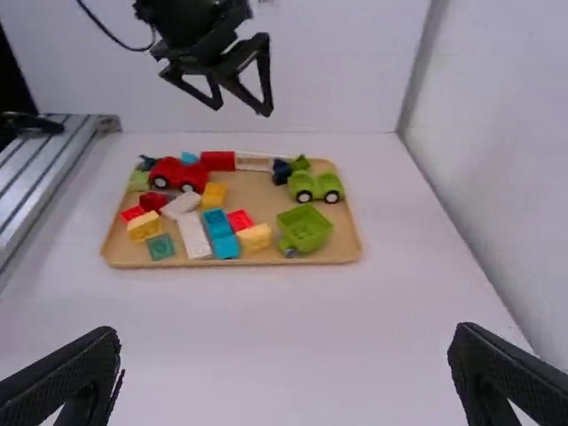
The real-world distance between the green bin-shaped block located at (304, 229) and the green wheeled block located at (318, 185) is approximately 11.4 cm.
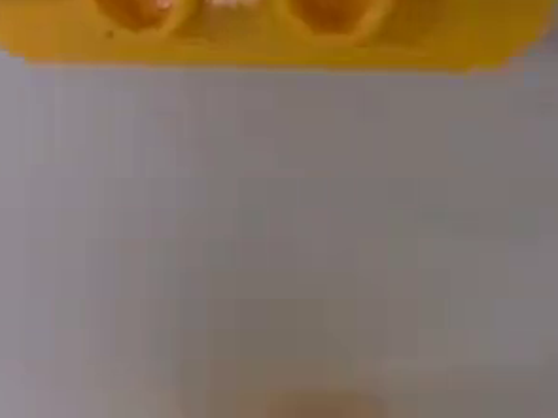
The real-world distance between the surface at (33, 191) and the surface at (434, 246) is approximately 5.2 cm.
